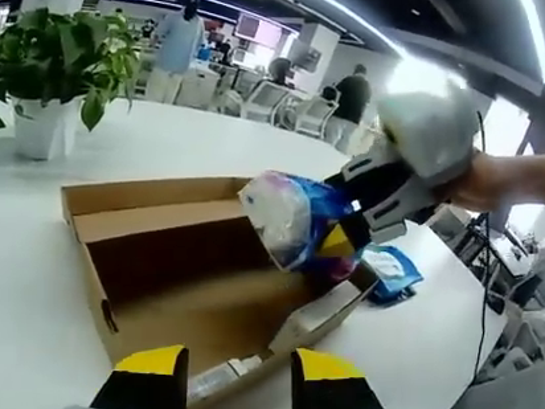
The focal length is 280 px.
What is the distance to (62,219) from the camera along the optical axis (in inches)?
12.03

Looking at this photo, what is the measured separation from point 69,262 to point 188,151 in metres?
0.434

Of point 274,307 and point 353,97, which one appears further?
point 353,97

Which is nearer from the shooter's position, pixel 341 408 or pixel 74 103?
pixel 341 408

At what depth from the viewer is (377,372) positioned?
0.999ft

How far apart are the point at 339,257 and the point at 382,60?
546.3 centimetres

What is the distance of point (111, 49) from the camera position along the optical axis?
1.319 ft

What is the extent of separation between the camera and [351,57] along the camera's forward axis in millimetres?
4925

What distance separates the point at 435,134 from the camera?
0.181 metres

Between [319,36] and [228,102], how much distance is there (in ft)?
10.982

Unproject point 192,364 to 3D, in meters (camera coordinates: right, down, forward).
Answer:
(-0.074, 0.155, 0.231)

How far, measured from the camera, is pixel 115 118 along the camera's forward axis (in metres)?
0.668

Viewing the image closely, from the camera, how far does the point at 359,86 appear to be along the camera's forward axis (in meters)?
2.975

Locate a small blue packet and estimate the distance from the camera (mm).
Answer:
[394, 270], 469 mm

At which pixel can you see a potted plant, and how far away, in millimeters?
(52, 76), 292 millimeters

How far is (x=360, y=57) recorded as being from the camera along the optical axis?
15.733ft

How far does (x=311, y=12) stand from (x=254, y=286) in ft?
17.875

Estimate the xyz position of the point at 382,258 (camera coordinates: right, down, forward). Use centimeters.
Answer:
(20.8, 9.8, 48.7)

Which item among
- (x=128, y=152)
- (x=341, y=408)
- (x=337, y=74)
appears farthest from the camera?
(x=337, y=74)
